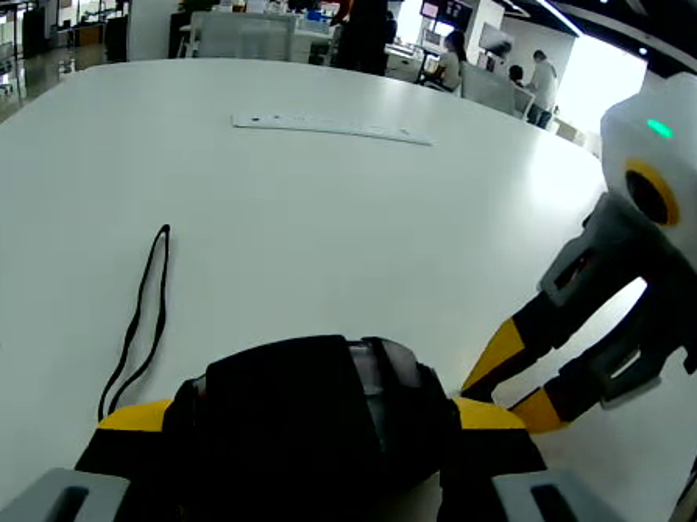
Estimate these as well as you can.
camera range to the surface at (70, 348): 4.8in
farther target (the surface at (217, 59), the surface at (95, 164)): the surface at (217, 59)
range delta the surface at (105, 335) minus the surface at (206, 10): -85.9in
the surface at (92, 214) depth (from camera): 7.8in
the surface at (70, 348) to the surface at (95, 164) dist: 8.6in
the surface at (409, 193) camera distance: 13.1in
